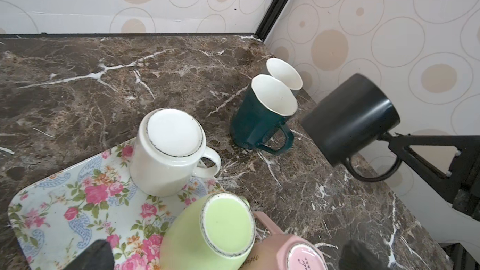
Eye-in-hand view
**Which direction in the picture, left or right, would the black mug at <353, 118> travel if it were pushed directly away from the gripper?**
Right.

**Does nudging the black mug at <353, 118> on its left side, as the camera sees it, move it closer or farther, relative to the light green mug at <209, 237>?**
Farther.

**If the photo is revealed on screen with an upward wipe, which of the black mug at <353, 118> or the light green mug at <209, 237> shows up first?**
The light green mug.

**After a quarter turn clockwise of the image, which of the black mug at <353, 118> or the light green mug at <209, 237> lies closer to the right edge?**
The black mug.

